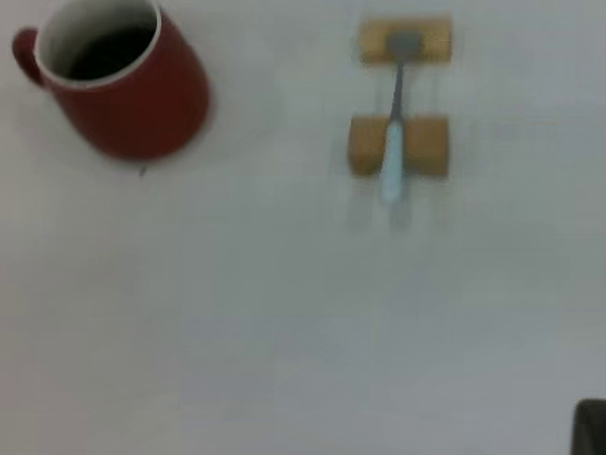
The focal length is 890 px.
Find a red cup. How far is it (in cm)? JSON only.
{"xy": [138, 113], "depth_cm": 54.5}
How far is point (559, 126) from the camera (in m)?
0.563
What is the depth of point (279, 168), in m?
0.574
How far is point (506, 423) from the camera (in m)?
0.479
